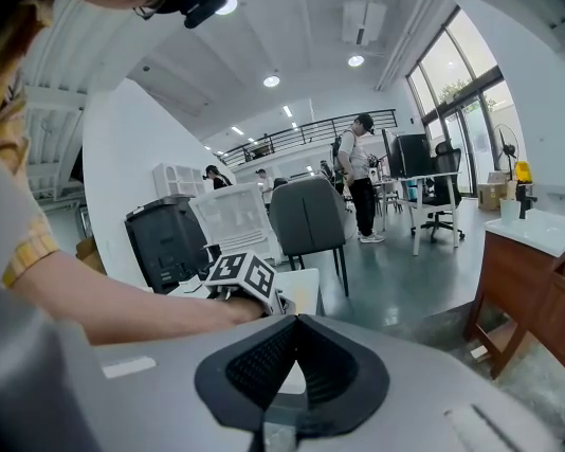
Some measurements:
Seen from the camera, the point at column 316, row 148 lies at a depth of 5.4m.
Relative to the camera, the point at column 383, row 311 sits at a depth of 0.8m.
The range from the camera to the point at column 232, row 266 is 0.2m.
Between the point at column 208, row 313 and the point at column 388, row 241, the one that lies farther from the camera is the point at column 388, row 241.
